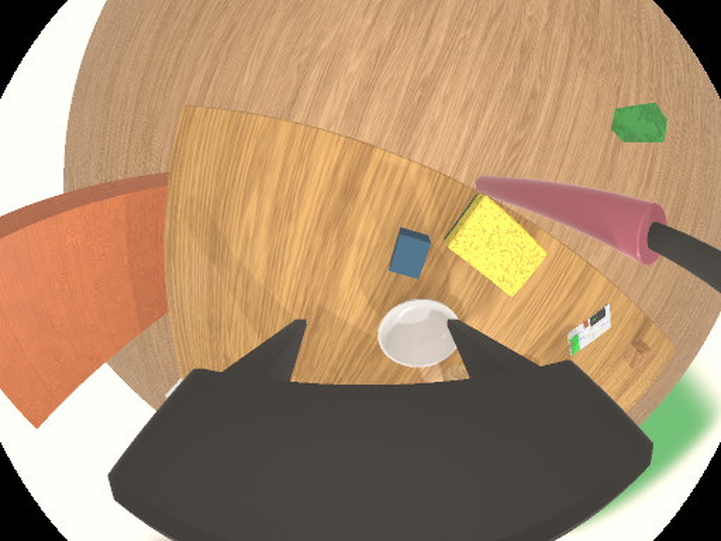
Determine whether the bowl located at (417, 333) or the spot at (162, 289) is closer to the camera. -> the bowl located at (417, 333)
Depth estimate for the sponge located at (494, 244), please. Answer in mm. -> about 209 millimeters
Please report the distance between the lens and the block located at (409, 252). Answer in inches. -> about 8.9 inches
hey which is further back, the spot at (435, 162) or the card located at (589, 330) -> the spot at (435, 162)
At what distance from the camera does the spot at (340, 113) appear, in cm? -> about 93.0 centimeters
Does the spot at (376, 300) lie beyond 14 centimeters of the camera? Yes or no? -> yes
